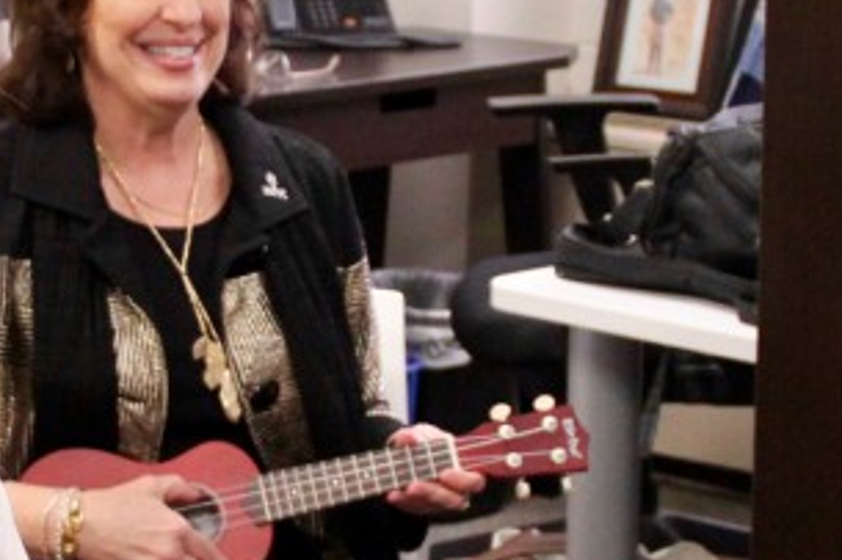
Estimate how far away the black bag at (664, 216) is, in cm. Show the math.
Opposite edges: (747, 105), (747, 319)
Actual size ≈ 24.9 cm
Apparent size = 319 − 105 = 214 px
Focal length ≈ 2740 px
Distance = focal length × actual size ÷ apparent size = 2740 × 24.9 ÷ 214 = 318.8 cm
